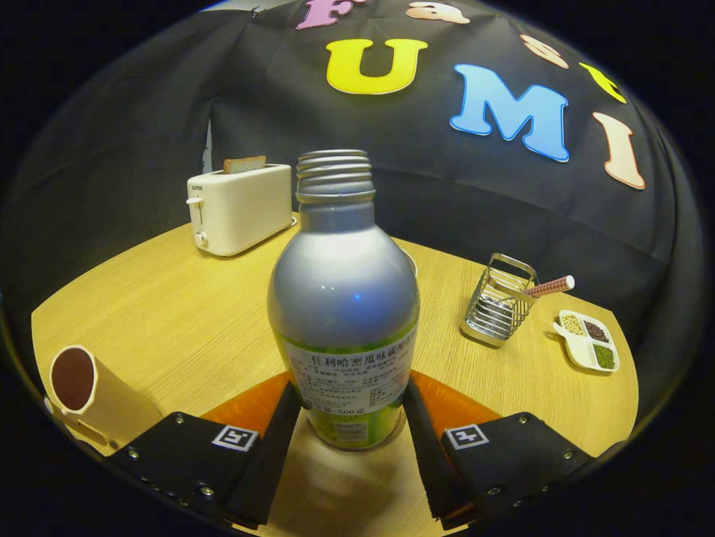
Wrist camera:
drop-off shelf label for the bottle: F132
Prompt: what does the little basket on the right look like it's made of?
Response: It looks like shiny metal wire.

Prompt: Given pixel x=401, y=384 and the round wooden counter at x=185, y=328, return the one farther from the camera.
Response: round wooden counter at x=185, y=328

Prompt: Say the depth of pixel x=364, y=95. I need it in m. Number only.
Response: 0.509

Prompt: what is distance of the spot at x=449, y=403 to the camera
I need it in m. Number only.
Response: 0.095

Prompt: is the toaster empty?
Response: no, bread's sticking out

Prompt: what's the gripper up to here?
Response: gripping a bottle

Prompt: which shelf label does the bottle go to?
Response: F132

